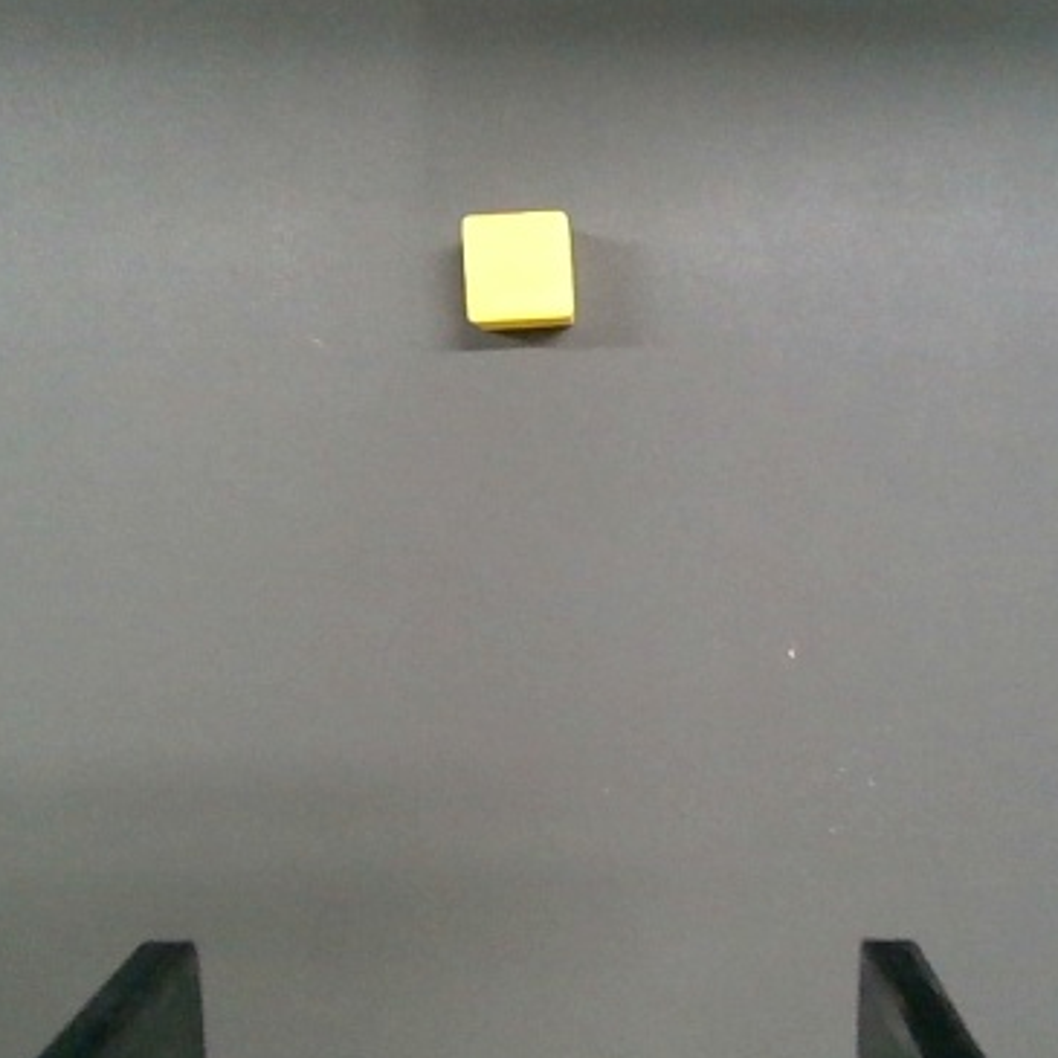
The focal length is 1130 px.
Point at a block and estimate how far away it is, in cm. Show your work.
Pixel: (520, 253)
Opposite edges: (515, 212), (522, 328)
Apparent size = sqrt((522 - 515)^2 + (328 - 212)^2) = 116 px
Actual size: about 5.4 cm
Distance from the camera = focal length * actual size / apparent size = 1130 * 5.4 / 116 = 52.6 cm
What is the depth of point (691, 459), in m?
0.595
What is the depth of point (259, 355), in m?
0.592
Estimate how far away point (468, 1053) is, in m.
0.644
